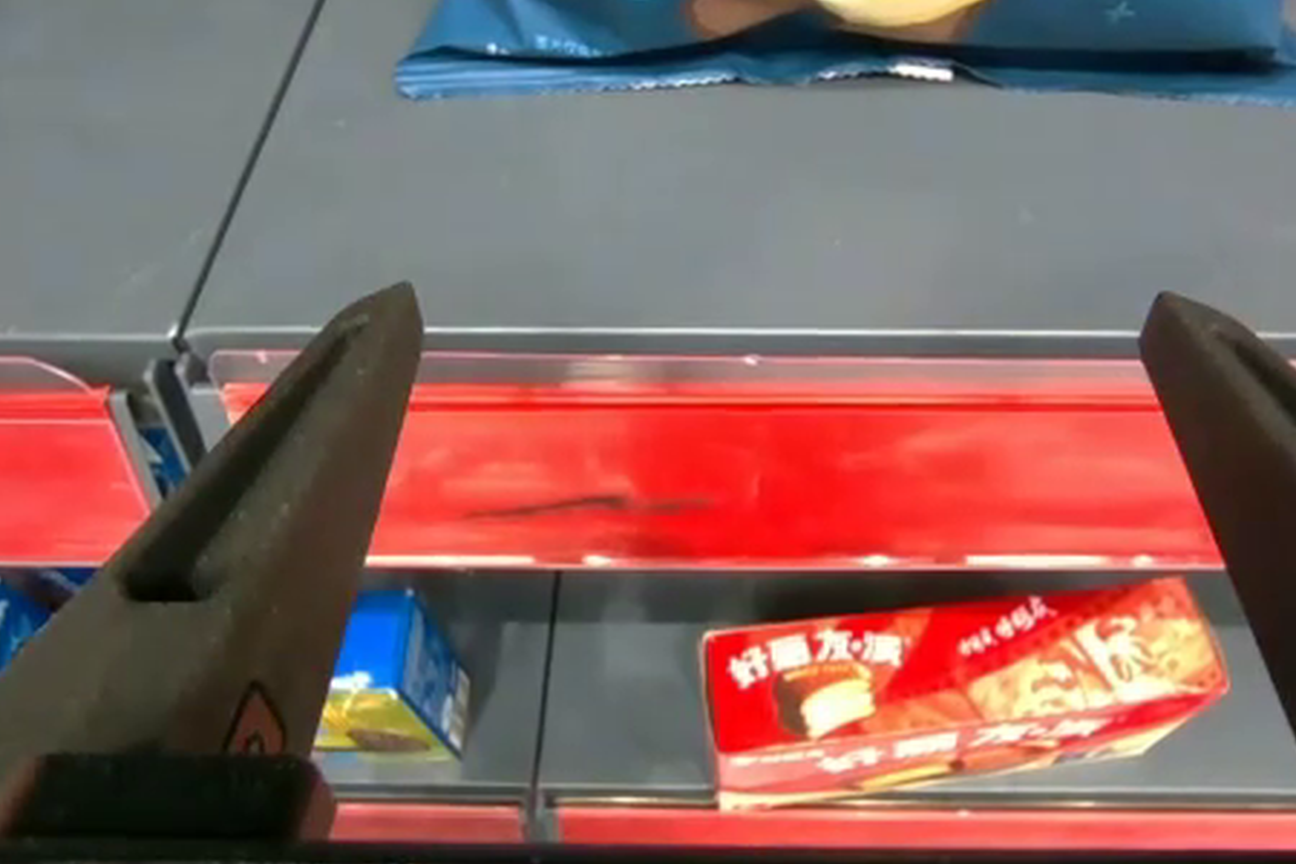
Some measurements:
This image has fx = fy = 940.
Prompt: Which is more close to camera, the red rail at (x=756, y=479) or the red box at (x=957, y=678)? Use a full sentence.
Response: Of the red box at (x=957, y=678) and the red rail at (x=756, y=479), the one nearer the lens is the red rail.

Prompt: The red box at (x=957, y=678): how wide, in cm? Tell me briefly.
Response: Measured across, the red box at (x=957, y=678) comes to 8.4 cm.

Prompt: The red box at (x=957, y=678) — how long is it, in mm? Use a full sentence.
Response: End to end, the red box at (x=957, y=678) spans about 237 mm.

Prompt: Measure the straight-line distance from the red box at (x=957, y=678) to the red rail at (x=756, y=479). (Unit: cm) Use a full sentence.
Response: Between the red box at (x=957, y=678) and the red rail at (x=756, y=479), the distance is 29.9 cm.

